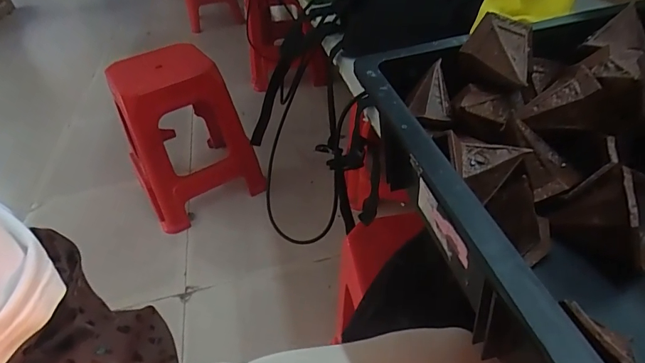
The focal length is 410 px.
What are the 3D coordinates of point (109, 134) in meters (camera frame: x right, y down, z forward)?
(-1.006, -0.223, 1.942)

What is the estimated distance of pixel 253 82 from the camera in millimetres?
2079

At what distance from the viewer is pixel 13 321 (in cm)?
24.2

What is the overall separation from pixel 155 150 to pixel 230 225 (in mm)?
326

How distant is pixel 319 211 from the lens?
4.846ft

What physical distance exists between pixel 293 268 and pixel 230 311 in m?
0.22

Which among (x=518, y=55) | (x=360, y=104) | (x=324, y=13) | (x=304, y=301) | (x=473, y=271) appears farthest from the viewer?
(x=304, y=301)

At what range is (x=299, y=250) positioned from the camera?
1237mm

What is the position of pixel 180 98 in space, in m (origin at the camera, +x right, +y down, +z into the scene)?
(-0.412, -0.240, 1.192)

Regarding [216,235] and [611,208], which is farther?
[216,235]

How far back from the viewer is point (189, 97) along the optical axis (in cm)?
121.1

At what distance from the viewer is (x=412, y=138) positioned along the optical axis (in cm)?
27.0

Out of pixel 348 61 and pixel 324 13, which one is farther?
pixel 324 13

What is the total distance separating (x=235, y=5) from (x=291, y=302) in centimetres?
189.8

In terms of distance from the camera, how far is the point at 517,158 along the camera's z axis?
0.917 feet

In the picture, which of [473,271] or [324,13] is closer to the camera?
[473,271]

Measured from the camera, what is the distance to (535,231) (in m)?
0.28

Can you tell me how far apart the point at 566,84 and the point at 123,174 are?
6.666ft

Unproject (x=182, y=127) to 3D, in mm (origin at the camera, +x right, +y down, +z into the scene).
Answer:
(-524, -203, 1538)

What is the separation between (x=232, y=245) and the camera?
1.26 m

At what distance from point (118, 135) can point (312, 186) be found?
3.436 ft

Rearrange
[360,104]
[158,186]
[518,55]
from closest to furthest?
[518,55] < [360,104] < [158,186]

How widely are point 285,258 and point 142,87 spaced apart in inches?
25.53
